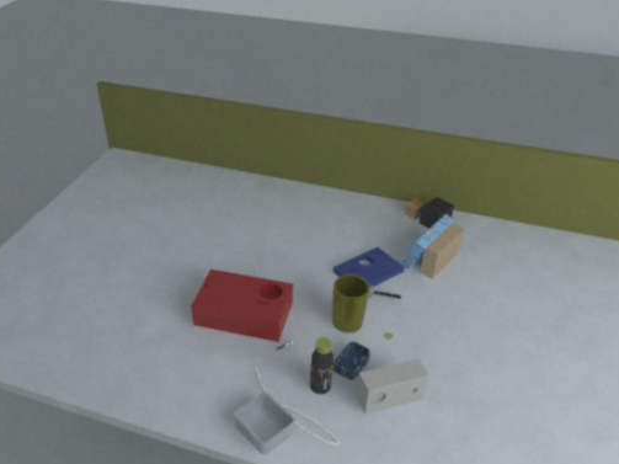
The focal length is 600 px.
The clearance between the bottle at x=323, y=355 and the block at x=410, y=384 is 2.0 inches.
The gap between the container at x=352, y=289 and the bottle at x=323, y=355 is 5.3 inches.
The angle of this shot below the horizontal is 37°.
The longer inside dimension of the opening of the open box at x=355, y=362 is 2.9 inches.
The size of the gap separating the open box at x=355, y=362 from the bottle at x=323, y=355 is 1.1 inches.
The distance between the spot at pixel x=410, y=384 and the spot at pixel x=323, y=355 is 6.9 inches.
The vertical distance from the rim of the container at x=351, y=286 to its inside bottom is 4.0 inches.
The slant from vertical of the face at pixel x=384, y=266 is 90°.
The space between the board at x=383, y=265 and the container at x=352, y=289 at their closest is 2.5 inches.
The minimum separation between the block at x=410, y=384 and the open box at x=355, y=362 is 1.6 inches.
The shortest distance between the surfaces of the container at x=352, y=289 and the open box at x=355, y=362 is 1.7 inches.
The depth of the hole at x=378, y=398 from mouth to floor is 0.3 inches.
